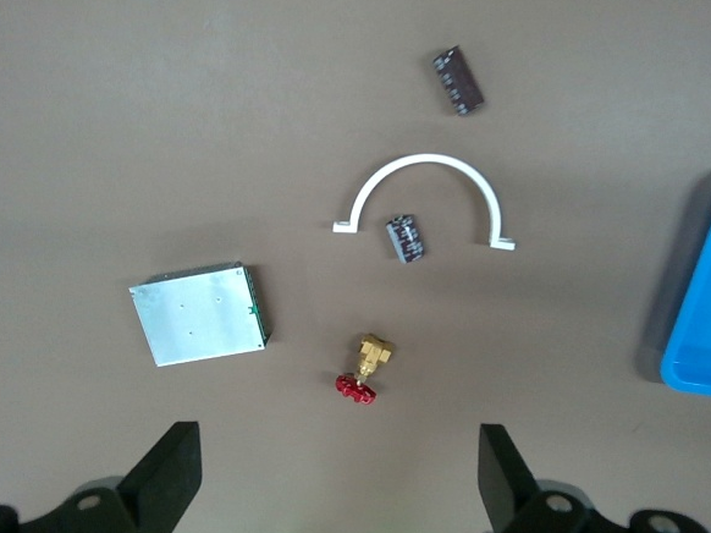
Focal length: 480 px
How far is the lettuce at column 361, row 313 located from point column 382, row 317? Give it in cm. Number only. Lettuce not found.
Do you see a dark cylindrical electrolytic capacitor anywhere? Yep.
